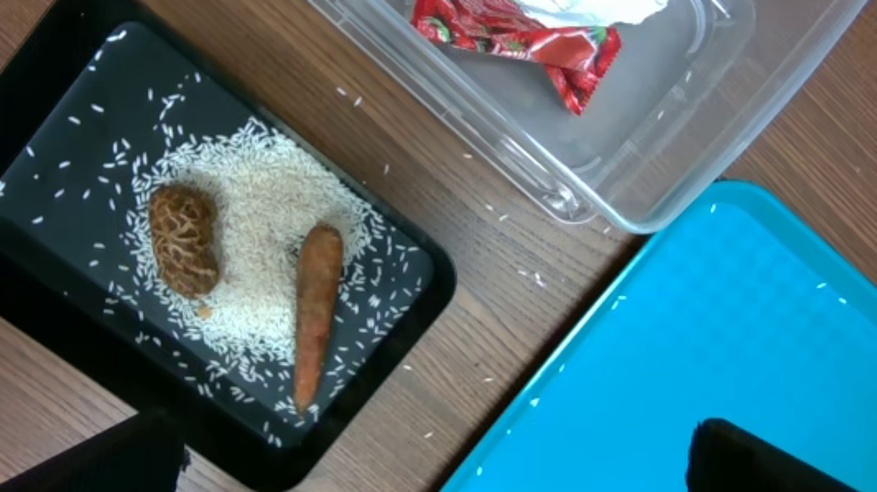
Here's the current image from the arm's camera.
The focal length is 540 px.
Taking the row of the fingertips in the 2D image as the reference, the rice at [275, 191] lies above it.
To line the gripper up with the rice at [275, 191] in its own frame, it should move 10.1 centimetres left and 4.2 centimetres down.
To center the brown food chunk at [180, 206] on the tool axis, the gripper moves 14.8 centimetres left and 4.1 centimetres down.
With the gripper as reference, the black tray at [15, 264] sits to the left.
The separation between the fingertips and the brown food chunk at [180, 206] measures 26.6 centimetres.
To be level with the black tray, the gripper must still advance 21.9 centimetres.
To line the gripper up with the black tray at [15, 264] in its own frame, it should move 26.1 centimetres left and 8.0 centimetres down.
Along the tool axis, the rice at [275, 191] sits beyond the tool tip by 24.6 centimetres.
